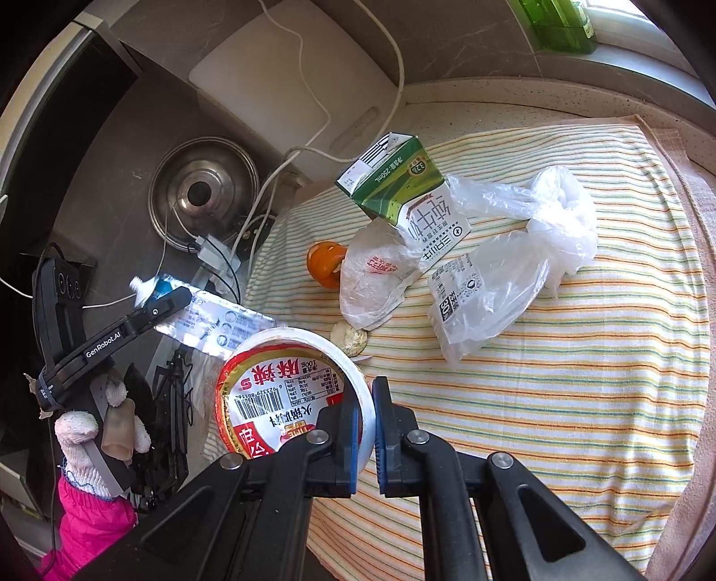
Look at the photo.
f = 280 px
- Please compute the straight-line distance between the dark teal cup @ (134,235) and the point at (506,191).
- I'd need a view that shows the dark teal cup, and this one doesn't.
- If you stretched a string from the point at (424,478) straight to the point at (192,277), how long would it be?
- 31.7 inches
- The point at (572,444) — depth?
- 4.1 inches
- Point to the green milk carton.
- (402,191)
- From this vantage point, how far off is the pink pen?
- I can't tell, because I don't see any pink pen.
